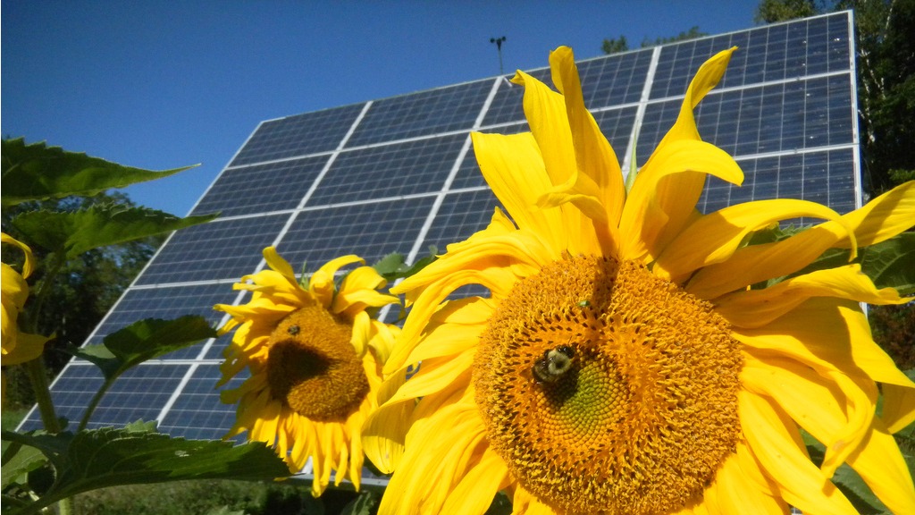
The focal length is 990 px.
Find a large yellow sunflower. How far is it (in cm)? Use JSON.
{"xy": [308, 364], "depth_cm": 100.7}
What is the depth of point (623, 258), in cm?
56.3
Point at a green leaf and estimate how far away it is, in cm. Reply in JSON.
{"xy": [97, 226], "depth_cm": 71.5}
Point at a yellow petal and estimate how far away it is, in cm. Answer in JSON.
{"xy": [729, 233], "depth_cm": 52.3}
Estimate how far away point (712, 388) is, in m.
0.536
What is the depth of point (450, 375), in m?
0.593
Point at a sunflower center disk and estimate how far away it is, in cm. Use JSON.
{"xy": [608, 389], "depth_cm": 55.6}
